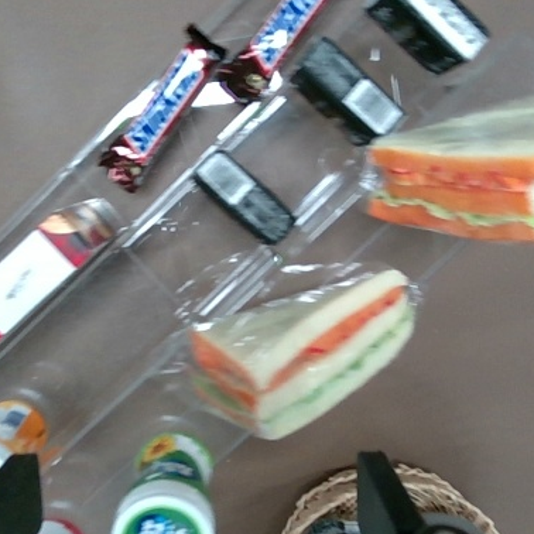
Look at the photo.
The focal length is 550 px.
gripper-frame vertical shift to the green-lidded cup at (x=161, y=531)	10 centimeters down.
sideways move to the green-lidded cup at (x=161, y=531)	3 centimeters to the left.
the green-lidded cup at (x=161, y=531) along-axis offset from the jaw tips	12 centimeters.
